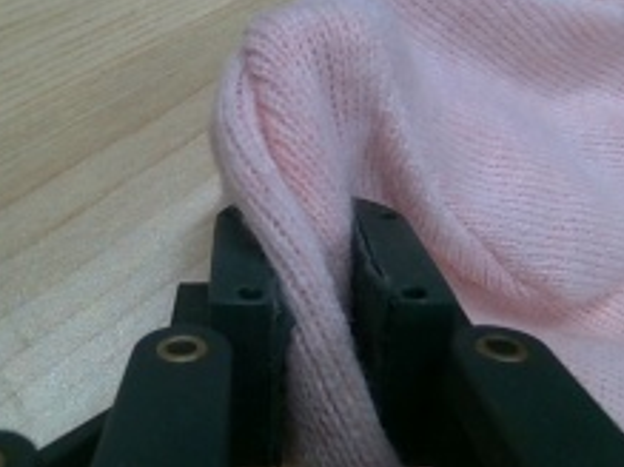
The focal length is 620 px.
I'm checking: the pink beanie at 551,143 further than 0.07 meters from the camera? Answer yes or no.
Yes
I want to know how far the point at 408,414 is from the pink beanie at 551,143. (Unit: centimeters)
9.0 centimeters
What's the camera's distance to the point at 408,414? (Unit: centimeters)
8.3 centimeters
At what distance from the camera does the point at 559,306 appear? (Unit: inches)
5.4 inches
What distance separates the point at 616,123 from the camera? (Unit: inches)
6.5 inches
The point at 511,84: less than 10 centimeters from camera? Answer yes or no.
No
